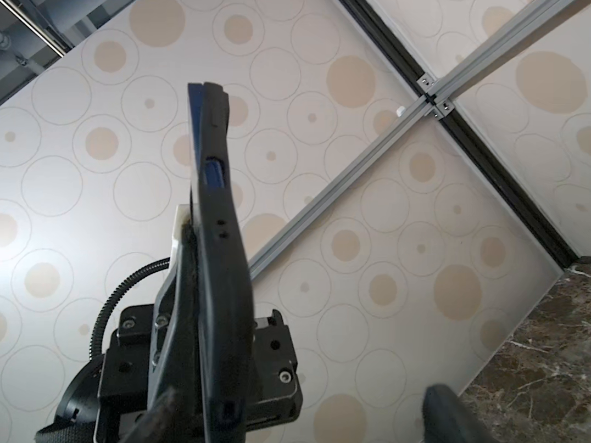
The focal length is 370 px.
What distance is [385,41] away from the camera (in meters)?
0.74

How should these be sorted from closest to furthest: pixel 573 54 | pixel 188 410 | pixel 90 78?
pixel 188 410, pixel 573 54, pixel 90 78

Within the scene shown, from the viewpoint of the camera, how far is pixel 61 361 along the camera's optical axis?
0.68 m

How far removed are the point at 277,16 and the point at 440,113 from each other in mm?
385

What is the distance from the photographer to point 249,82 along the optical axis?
28.77 inches

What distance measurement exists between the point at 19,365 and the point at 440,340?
773 millimetres

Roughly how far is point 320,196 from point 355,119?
0.571 feet

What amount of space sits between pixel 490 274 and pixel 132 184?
733mm

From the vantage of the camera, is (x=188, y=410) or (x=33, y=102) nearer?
(x=188, y=410)

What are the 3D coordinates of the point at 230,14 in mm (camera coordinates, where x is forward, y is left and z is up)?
(732, 132, 397)

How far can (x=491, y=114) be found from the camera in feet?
2.20

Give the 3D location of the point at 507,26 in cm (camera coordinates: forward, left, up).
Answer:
(48.4, -29.4, 25.3)

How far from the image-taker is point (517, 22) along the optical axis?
0.47m

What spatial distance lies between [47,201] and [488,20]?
80.4 cm

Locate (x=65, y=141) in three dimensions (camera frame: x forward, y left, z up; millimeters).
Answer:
(693, 427, 142)

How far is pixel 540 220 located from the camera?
0.75 metres

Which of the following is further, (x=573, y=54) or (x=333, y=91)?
(x=333, y=91)

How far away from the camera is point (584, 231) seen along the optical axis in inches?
26.90

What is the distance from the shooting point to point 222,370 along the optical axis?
0.308ft

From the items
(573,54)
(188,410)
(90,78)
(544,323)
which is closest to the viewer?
(188,410)

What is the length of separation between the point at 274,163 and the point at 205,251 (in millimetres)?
645

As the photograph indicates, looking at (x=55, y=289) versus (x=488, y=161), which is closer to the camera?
(x=55, y=289)

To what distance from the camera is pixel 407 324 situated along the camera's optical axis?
742mm
